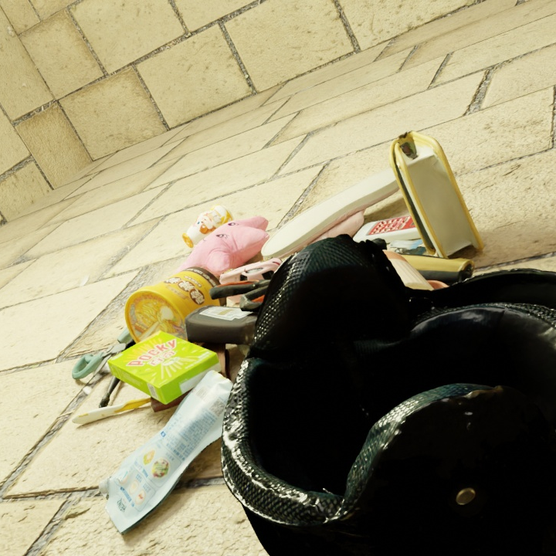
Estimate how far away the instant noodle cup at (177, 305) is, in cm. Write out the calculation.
Edges: (125, 322), (219, 282)
Actual size ≈ 15.1 cm
Apparent size = sqrt((219 - 125)^2 + (322 - 282)^2) = 102 px
Focal length ≈ 710 px
Distance = focal length * actual size / apparent size = 710 * 15.1 / 102 = 105.1 cm
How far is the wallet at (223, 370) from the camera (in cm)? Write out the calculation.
Edges: (150, 398), (229, 354)
Actual size ≈ 11.8 cm
Apparent size = sqrt((229 - 150)^2 + (398 - 354)^2) = 90 px
Distance = focal length * actual size / apparent size = 710 * 11.8 / 90 = 93.1 cm
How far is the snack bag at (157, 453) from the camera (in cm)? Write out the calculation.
Edges: (231, 387), (109, 515)
Actual size ≈ 19.4 cm
Apparent size = sqrt((231 - 109)^2 + (515 - 387)^2) = 177 px
Distance = focal length * actual size / apparent size = 710 * 19.4 / 177 = 77.8 cm
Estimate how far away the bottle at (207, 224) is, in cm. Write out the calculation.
Edges: (183, 240), (227, 209)
Actual size ≈ 11.1 cm
Apparent size = sqrt((227 - 183)^2 + (240 - 209)^2) = 54 px
Distance = focal length * actual size / apparent size = 710 * 11.1 / 54 = 145.9 cm
